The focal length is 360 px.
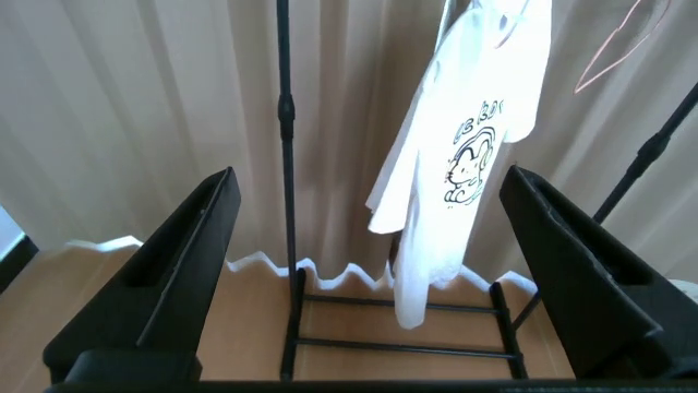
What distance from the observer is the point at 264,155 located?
0.993 metres

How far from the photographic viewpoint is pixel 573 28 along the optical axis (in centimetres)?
75.8

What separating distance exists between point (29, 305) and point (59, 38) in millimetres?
962

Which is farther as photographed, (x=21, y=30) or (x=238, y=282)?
(x=238, y=282)

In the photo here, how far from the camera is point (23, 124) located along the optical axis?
97.6 centimetres

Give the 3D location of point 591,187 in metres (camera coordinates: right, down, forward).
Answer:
(0.731, -0.027, 1.041)

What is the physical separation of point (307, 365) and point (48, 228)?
3.494 feet

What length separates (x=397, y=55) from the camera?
79.5cm

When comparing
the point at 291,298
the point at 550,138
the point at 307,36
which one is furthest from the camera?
the point at 291,298

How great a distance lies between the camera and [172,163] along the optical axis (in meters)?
1.044

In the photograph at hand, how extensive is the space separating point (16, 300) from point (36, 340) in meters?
0.204

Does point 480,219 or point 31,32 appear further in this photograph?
point 480,219

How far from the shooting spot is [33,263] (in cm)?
135.9

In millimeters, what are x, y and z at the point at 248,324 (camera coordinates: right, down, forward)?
(-325, 439, 1223)

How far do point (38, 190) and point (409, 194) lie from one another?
4.094ft

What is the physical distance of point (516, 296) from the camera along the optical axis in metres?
1.347

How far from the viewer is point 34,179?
1127 millimetres

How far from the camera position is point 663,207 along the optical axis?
3.412 feet

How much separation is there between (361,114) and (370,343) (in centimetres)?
75.4

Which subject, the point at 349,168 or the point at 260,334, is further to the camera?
the point at 260,334

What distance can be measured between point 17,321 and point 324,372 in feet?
3.399

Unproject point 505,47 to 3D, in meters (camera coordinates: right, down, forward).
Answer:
(0.268, -0.246, 0.586)

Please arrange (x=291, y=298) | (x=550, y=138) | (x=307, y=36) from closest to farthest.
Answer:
(x=307, y=36)
(x=550, y=138)
(x=291, y=298)
